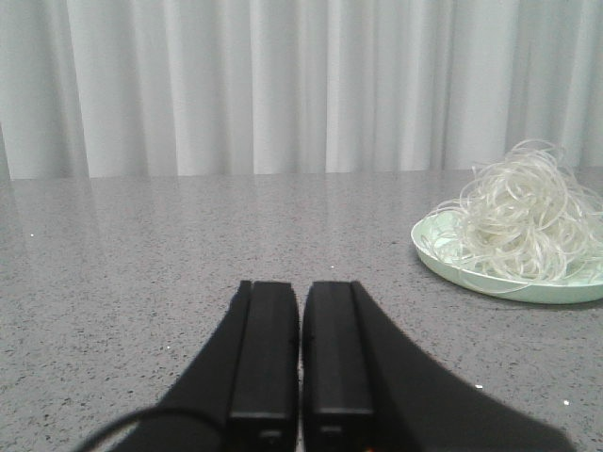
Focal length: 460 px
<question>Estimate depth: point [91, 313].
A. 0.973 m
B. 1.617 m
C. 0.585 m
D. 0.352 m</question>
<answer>D</answer>
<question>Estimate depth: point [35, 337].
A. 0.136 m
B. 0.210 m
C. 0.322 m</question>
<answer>C</answer>
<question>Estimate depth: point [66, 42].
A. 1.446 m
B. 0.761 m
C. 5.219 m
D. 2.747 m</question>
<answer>B</answer>
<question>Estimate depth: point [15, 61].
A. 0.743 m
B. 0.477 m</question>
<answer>A</answer>
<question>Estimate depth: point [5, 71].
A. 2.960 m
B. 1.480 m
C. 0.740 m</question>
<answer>C</answer>
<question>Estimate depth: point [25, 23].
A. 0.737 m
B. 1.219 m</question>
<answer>A</answer>
